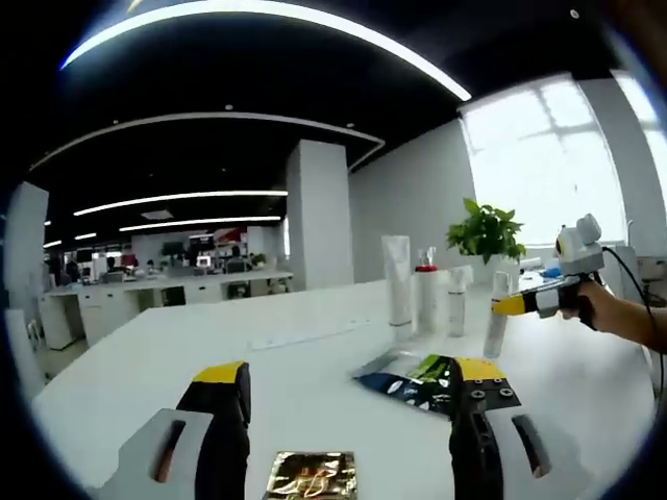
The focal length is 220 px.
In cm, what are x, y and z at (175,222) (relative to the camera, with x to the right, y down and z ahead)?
(-362.5, -84.9, 368.3)

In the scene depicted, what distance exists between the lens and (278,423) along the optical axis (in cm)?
16.5

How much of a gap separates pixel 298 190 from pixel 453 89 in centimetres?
228.9

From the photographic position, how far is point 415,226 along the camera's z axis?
2730 mm

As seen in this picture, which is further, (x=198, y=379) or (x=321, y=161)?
(x=321, y=161)

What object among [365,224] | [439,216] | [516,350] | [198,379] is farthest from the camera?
[365,224]

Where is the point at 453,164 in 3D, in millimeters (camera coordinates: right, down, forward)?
(1283, -1138, 2157)

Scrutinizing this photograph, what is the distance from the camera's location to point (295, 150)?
2.84 metres

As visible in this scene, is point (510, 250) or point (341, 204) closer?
point (510, 250)

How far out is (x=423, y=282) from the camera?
381 millimetres

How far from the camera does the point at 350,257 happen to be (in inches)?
126.68

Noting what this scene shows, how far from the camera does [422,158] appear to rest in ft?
8.23

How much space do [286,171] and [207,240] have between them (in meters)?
2.40

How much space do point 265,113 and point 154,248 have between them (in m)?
3.80

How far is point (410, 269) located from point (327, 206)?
2738 mm

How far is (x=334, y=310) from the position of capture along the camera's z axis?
59.3 cm

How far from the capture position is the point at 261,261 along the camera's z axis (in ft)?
12.55

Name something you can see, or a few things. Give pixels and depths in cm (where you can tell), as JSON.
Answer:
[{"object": "potted green plant", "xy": [486, 231], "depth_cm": 72.8}, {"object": "small pump bottle", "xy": [456, 301], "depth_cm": 34.1}, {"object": "tall white tube", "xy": [397, 279], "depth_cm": 36.0}, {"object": "red-collared spray bottle", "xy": [426, 297], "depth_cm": 38.1}, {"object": "slim white bottle", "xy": [496, 316], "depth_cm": 23.8}, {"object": "gold foil sachet", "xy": [309, 474]}]
